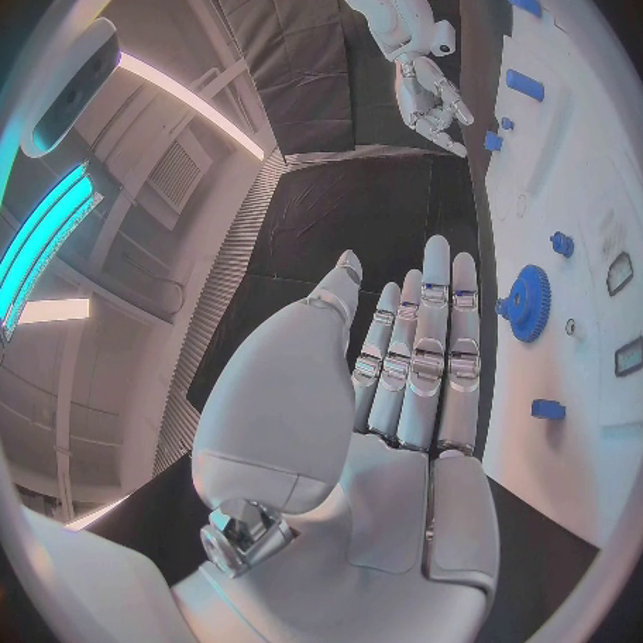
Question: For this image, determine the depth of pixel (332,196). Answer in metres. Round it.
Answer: Around 1.06 m

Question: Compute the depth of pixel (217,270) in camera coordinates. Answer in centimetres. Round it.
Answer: Around 149 cm

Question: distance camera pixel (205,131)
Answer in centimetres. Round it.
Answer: Around 161 cm

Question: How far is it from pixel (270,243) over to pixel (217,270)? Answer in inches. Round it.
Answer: Around 25 in

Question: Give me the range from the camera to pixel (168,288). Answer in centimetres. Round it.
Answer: Around 157 cm

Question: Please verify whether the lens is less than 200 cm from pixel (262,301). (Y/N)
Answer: Y

